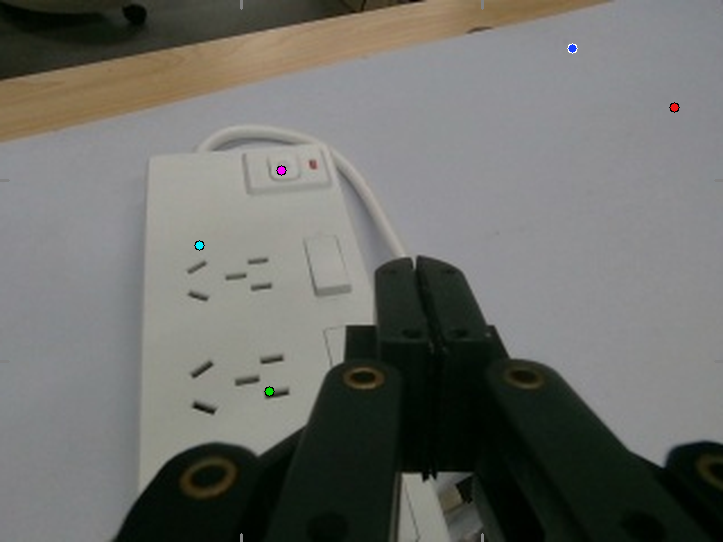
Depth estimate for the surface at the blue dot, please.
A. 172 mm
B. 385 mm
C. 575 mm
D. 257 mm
B.
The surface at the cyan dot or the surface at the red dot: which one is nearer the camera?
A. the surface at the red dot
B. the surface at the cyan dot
B.
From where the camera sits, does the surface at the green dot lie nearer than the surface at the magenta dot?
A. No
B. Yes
B.
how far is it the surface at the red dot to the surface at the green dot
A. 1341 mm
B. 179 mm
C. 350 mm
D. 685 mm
C.
